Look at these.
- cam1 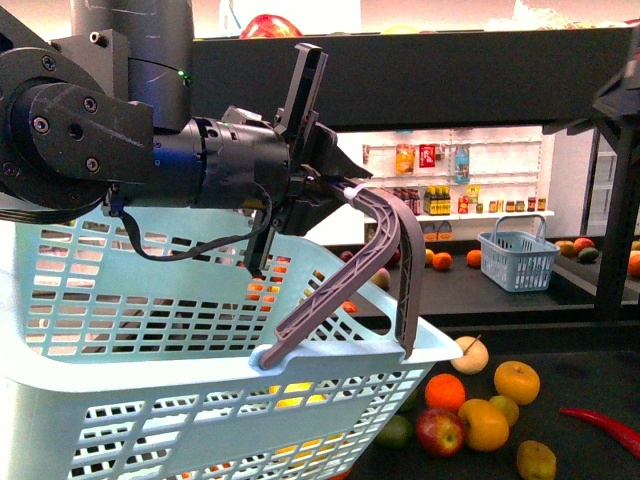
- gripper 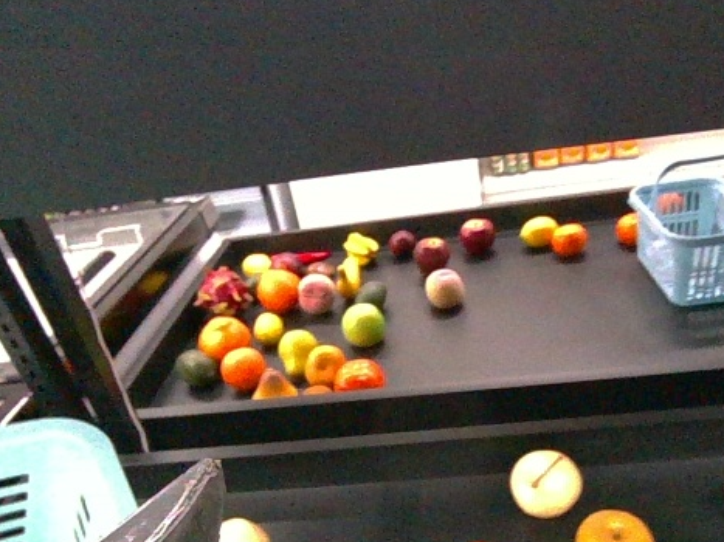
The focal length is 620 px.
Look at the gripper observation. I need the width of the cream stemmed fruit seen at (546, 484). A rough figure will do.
Maybe 10 centimeters.
